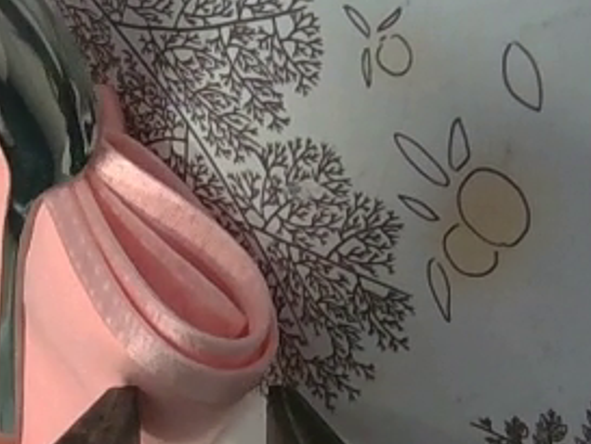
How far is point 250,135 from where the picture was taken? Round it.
14 cm from the camera.

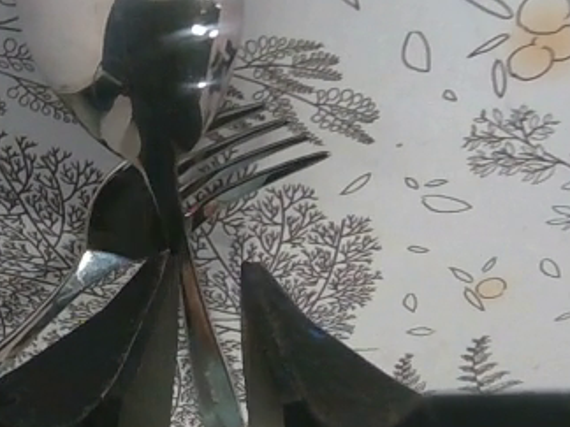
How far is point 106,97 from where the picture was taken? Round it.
12 cm from the camera.

